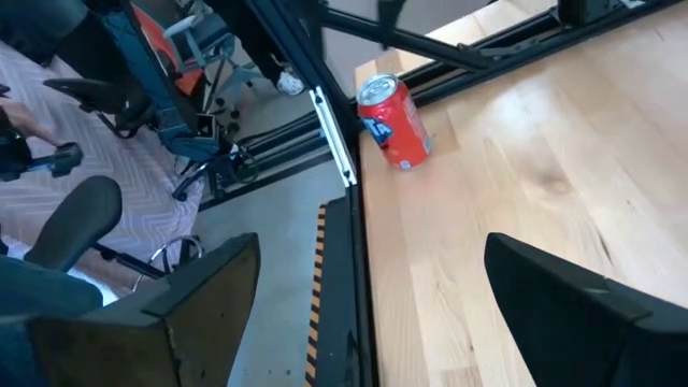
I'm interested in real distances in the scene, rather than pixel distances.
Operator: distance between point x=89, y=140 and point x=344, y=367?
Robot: The distance is about 7.2 feet.
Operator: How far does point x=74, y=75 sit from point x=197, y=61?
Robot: Estimated: 2.5 feet.
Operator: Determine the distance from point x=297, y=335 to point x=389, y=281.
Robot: roughly 3.6 feet
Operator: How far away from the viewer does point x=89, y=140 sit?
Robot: Estimated at 6.4 feet.
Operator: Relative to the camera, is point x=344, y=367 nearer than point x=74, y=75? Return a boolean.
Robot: true
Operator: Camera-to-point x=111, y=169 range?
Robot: 6.6 feet.
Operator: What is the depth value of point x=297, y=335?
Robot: It's roughly 4.6 feet from the lens.
